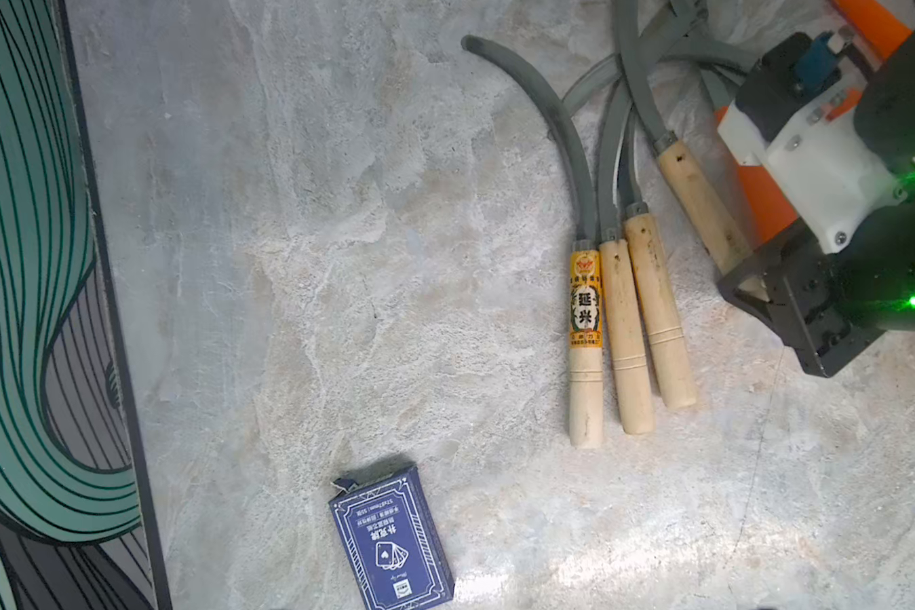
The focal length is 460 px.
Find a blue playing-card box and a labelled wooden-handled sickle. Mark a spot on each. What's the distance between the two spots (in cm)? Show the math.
Blue playing-card box: at (380, 513), depth ≈ 31.7 cm
Labelled wooden-handled sickle: at (583, 310), depth ≈ 31.6 cm
Difference across the image ≈ 19.3 cm
Depth difference = 31.7 − 31.6 = 0.1 cm
Total distance = √(difference across the image² + depth difference²) = √(19.3² + 0.1²) = 19.3 cm
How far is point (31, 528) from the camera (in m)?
0.298
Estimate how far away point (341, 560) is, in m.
0.338
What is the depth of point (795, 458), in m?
0.345
